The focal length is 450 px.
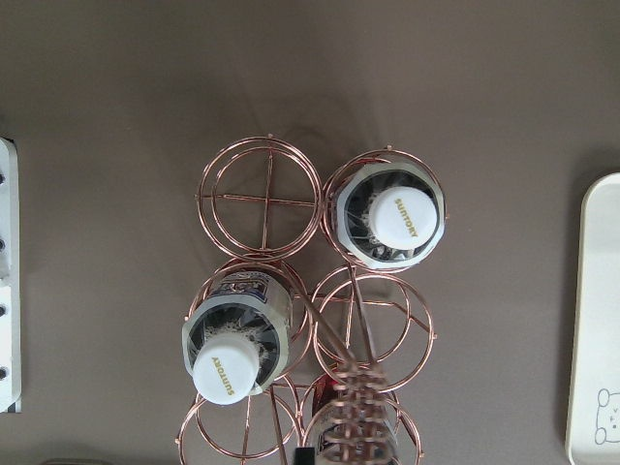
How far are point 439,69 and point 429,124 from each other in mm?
52

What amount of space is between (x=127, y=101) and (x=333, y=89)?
0.622ft

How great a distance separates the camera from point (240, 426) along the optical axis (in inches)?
17.54

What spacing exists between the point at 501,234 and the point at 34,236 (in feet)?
1.456

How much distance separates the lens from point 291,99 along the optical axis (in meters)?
0.419

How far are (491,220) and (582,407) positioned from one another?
0.218m

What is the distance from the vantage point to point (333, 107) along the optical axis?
42.1 cm

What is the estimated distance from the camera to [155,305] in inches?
16.95

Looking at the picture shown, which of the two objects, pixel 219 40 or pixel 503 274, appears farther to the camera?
pixel 503 274

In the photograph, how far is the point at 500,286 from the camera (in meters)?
0.444

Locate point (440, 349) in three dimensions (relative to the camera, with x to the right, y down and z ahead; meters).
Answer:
(0.129, 0.113, 0.448)

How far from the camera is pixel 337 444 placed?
0.289 metres

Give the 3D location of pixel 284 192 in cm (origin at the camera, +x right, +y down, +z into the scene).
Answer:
(-2.5, -4.1, 42.6)

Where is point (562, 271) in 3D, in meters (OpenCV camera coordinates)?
(0.249, 0.036, 0.445)

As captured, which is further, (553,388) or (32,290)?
(553,388)

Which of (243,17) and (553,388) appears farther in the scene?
(553,388)

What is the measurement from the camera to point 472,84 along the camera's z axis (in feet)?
1.393

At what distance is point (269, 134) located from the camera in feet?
1.376

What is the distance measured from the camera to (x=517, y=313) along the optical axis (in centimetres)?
44.8

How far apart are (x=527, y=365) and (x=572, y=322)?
0.062m

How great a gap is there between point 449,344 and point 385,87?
0.257m
